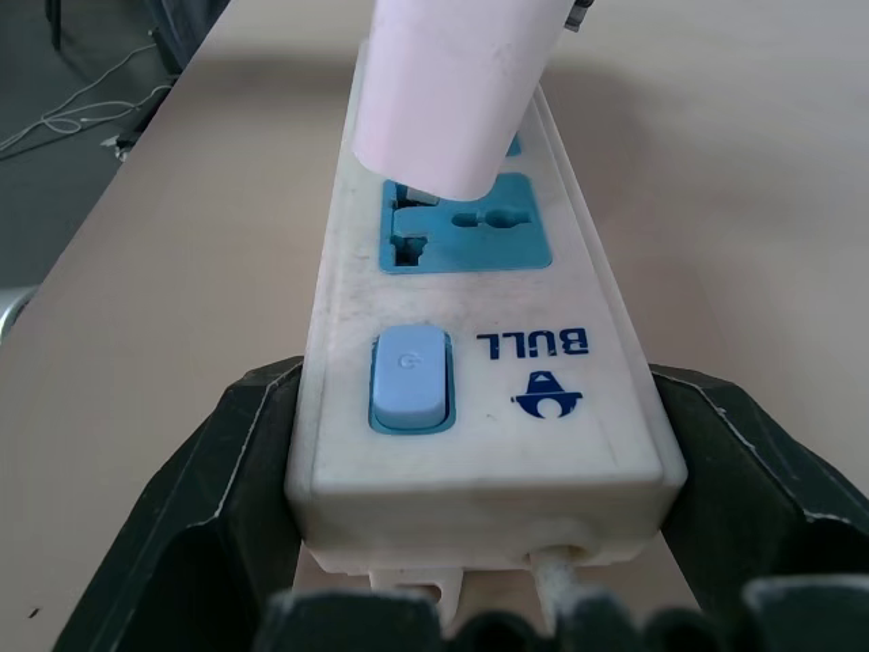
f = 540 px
If a flashlight at the blue switch were aimed straight at the power strip, which way across the photo would its beam point, right or left?
Right.
Would it be false to say the power strip is to the right of the blue switch from the camera's view?
No.
